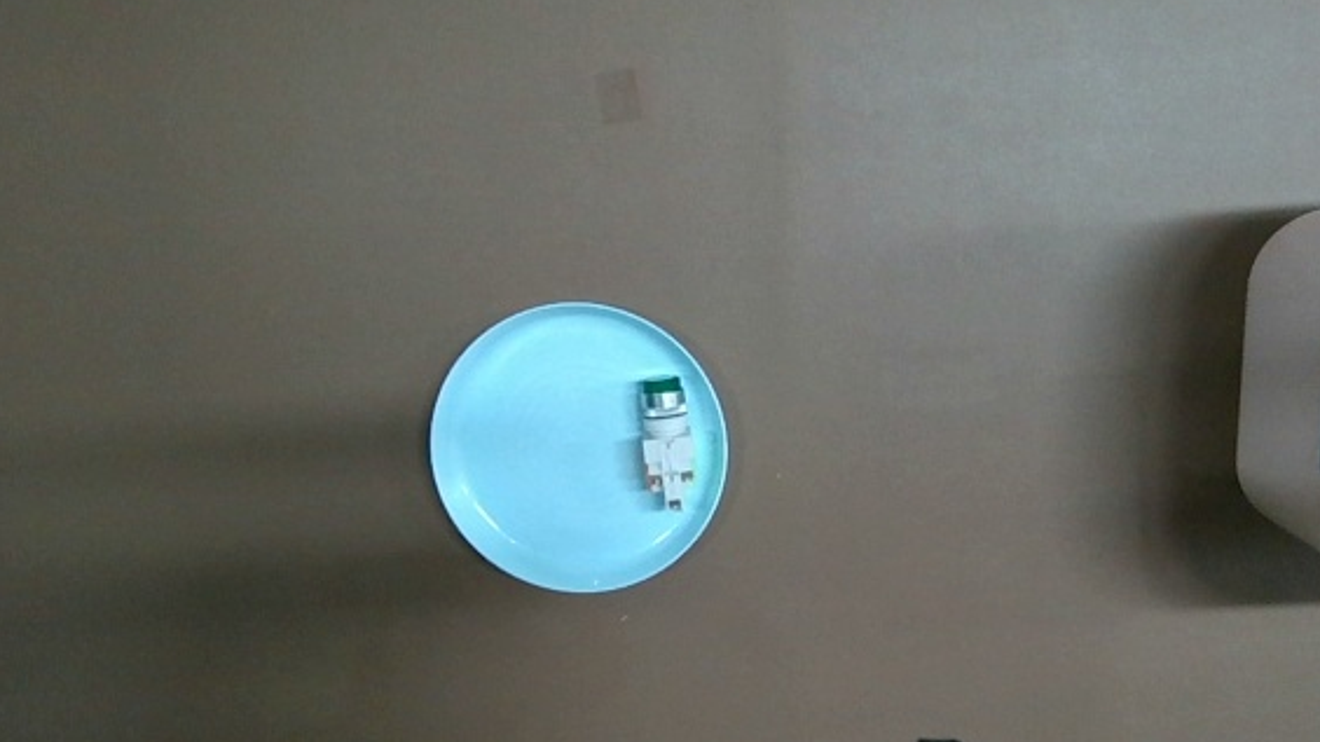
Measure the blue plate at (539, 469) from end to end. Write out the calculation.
True span: about 18.7 cm
Endpoints: (431, 447), (726, 447)
Apparent span = 726 - 431 = 295 px
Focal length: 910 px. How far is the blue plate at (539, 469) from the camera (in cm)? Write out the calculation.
Depth = focal length * true span / apparent span = 910 * 18.7 / 295 = 57.7 cm
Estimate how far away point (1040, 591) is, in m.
0.60
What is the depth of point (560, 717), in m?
0.62
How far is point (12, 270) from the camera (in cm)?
56.4
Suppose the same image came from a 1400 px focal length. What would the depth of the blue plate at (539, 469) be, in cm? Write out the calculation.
Depth = focal length * true span / apparent span = 1400 * 18.7 / 295 = 88.7 cm
